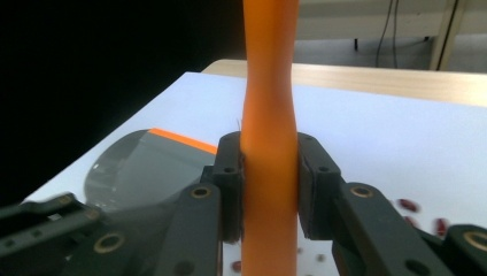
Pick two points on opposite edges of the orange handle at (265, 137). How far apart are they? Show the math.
Real size ≈ 1.9 cm
Opposite edges: (241, 137), (296, 138)
Size in pixels = √((296 − 241)² + (138 − 137)²) = 55 px
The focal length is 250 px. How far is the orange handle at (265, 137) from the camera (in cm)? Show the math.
Depth = focal length × real size ÷ size in pixels = 250 × 1.9 ÷ 55 = 8.6 cm
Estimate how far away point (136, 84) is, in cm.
90.7
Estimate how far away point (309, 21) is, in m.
1.366
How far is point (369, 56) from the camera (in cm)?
159.0
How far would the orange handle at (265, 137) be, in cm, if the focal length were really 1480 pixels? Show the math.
Depth = focal length × real size ÷ size in pixels = 1480 × 1.9 ÷ 55 = 51.1 cm
